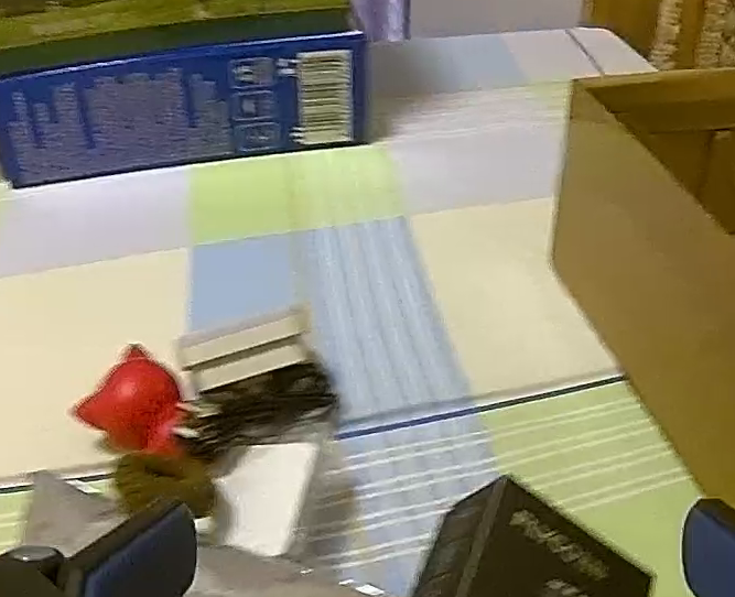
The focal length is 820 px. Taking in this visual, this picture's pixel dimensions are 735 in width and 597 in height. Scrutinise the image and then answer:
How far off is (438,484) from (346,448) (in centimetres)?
4.8

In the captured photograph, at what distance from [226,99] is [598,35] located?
1.348 feet

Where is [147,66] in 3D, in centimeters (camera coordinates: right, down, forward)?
(-15.2, -15.7, 53.1)

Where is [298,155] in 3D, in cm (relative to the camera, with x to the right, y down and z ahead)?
(-5.1, -10.4, 59.2)

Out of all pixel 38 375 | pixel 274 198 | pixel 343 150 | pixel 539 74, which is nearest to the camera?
pixel 38 375

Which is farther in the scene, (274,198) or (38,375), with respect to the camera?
(274,198)

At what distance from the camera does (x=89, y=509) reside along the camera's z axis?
0.308 metres

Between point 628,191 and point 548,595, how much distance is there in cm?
20.3

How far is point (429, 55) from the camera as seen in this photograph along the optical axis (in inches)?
28.55

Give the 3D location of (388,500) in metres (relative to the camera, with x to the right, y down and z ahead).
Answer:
(0.009, 0.092, 0.369)

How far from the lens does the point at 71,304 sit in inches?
18.63

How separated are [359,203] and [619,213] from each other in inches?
8.06

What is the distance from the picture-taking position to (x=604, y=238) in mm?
412

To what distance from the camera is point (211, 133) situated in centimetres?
57.2

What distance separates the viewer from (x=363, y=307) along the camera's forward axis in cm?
46.9

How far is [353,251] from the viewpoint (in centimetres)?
50.8

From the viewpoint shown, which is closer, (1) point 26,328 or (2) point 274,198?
(1) point 26,328

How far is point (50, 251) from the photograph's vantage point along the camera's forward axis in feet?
1.676

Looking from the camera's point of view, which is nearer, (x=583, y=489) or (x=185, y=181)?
(x=583, y=489)

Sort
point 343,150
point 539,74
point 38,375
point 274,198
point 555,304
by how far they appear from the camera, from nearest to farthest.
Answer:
1. point 38,375
2. point 555,304
3. point 274,198
4. point 343,150
5. point 539,74

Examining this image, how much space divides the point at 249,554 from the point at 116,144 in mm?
360

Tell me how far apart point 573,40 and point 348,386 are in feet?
1.635

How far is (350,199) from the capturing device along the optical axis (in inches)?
21.65
